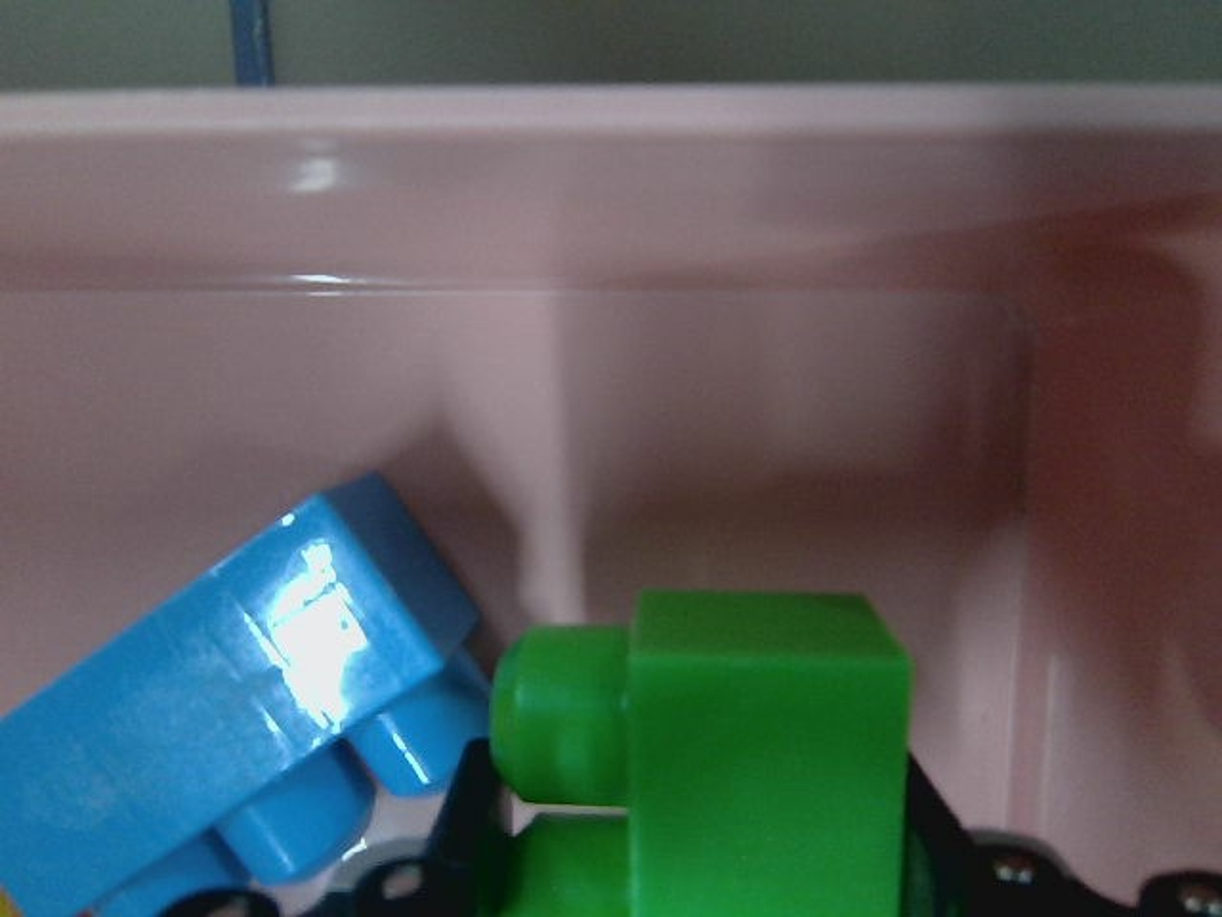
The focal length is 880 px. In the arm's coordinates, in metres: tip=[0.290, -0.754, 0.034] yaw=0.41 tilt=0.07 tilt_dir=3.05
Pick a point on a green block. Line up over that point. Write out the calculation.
Green block: at (739, 717)
Spot straight below the gripper: (682, 784)
Gap right in the picture ≈ 0.008 m
Gap up in the picture ≈ 0.026 m
Picture right, in the arm's axes = (cos(yaw), sin(yaw)) = (cos(0.41), sin(0.41)) = (0.917, 0.399)
Picture up, in the arm's axes = (-sin(yaw), cos(yaw)) = (-0.399, 0.917)
Move = gap right × picture right + gap up × picture up = 0.008 × (0.917, 0.399) + 0.026 × (-0.399, 0.917) = (-0.003, 0.027) m
New position = tip + move = (0.290, -0.754) + (-0.003, 0.027) = (0.287, -0.727) m
Distance to move = √((-0.003)² + 0.027²) = 0.027 m
Lined up before the move (within 0.02 m)? 0.027 ≥ 0.02, so no
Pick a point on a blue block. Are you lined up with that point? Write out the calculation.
Blue block: at (205, 753)
Spot straight below the gripper: (682, 784)
Gap right in the picture ≈ -0.083 m
Gap up in the picture ≈ 0.009 m
Picture right, in the arm's axes = (cos(yaw), sin(yaw)) = (cos(0.41), sin(0.41)) = (0.917, 0.399)
Picture up, in the arm's axes = (-sin(yaw), cos(yaw)) = (-0.399, 0.917)
Move = gap right × picture right + gap up × picture up = -0.083 × (0.917, 0.399) + 0.009 × (-0.399, 0.917) = (-0.080, -0.025) m
New position = tip + move = (0.290, -0.754) + (-0.080, -0.025) = (0.210, -0.779) m
Distance to move = √((-0.080)² + (-0.025)²) = 0.084 m
Lined up (within 0.02 m)? 0.084 ≥ 0.02, so no
